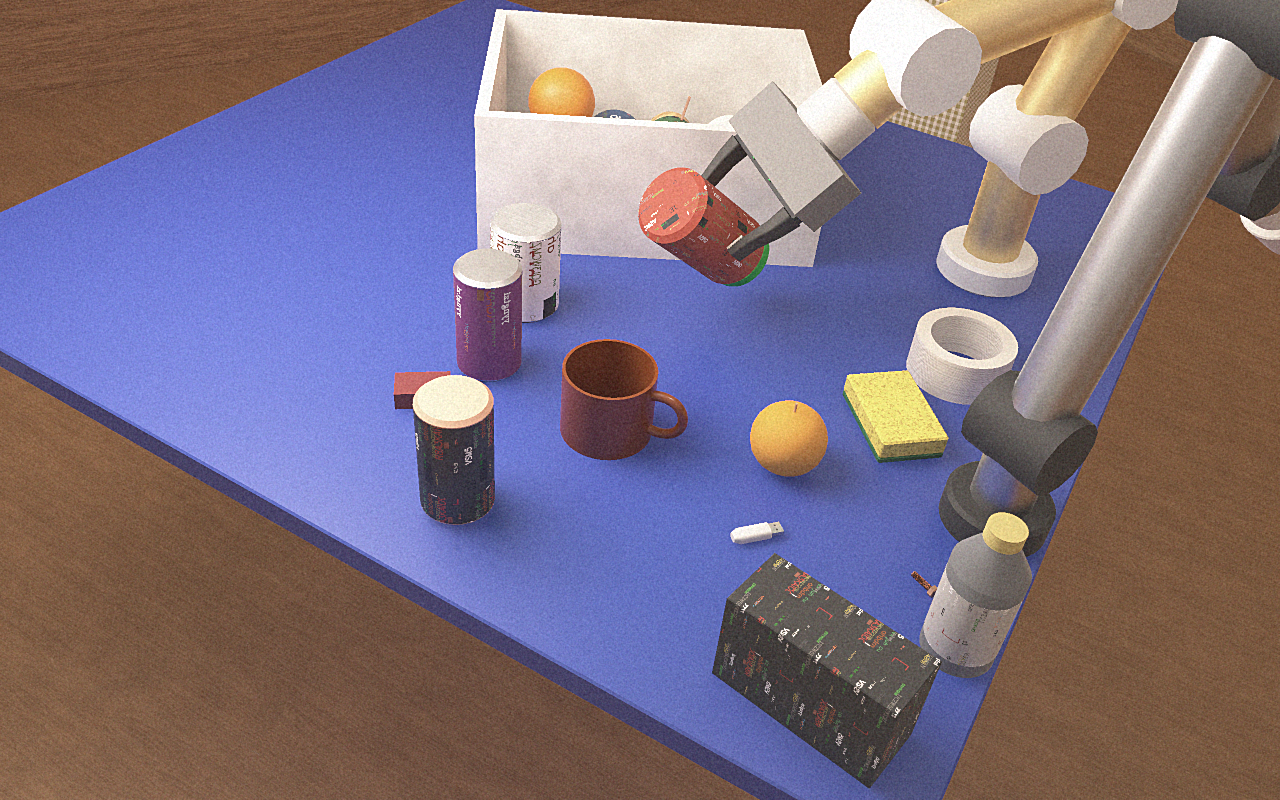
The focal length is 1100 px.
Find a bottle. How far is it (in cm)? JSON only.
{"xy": [978, 598], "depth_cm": 82.0}
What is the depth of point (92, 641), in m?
1.73
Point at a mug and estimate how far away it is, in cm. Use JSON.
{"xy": [612, 417], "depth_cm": 100.3}
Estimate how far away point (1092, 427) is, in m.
0.91
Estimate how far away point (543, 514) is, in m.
0.98
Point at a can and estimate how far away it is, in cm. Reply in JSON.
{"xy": [488, 314], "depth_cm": 105.2}
